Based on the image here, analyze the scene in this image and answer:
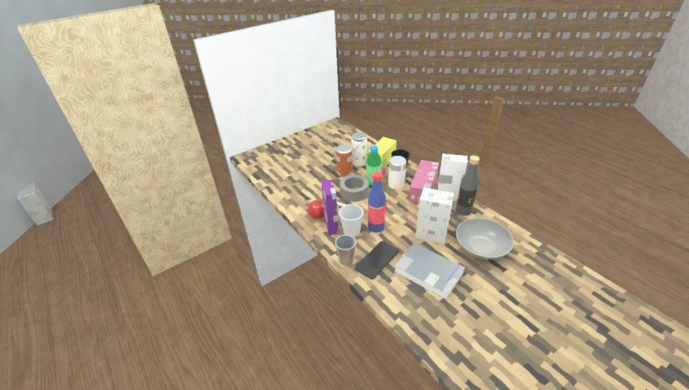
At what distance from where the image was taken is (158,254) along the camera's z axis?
7.754ft

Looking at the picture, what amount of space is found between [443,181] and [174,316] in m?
1.733

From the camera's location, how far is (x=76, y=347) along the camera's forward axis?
2.054 metres

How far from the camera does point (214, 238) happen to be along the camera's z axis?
2566 millimetres

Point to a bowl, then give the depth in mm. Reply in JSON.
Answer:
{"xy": [484, 238], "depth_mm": 1281}

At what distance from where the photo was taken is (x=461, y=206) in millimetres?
1362

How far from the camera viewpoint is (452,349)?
0.980 metres

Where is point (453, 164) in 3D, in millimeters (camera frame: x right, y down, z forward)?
(390, -109, 1348)

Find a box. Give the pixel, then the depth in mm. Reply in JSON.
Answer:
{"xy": [452, 173], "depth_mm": 1373}

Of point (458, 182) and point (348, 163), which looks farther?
point (348, 163)

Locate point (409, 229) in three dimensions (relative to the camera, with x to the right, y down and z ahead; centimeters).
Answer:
(22.8, 12.2, 133.3)

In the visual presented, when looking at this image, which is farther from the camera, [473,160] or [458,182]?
[458,182]

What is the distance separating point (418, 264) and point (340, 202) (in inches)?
16.72

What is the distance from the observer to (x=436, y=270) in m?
1.149

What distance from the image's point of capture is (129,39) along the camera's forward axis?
1719 millimetres

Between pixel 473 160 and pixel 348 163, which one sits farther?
pixel 348 163

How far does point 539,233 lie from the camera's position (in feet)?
8.523

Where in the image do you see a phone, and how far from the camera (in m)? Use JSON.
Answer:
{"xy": [376, 260], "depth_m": 1.216}

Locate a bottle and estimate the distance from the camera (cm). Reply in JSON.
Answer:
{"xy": [373, 164], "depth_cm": 145.3}

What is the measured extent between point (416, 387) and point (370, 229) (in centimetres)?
98.1

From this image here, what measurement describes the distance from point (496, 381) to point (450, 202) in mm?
502
